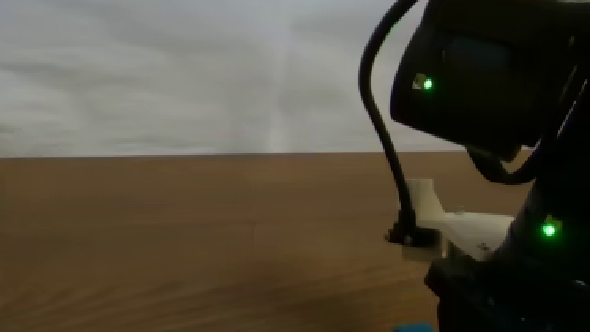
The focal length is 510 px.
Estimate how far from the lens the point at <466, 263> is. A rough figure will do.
Depth: 0.28 meters.

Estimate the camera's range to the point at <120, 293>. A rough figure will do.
Depth: 0.38 meters.

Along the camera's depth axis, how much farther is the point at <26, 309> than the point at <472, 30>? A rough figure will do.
Estimated 0.12 meters.

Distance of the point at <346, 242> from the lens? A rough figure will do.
Depth: 0.51 meters.

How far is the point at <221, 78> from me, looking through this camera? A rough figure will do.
0.63 meters.

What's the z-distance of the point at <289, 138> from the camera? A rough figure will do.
Looks like 0.70 meters.

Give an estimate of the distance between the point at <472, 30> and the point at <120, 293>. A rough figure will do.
About 0.30 meters.

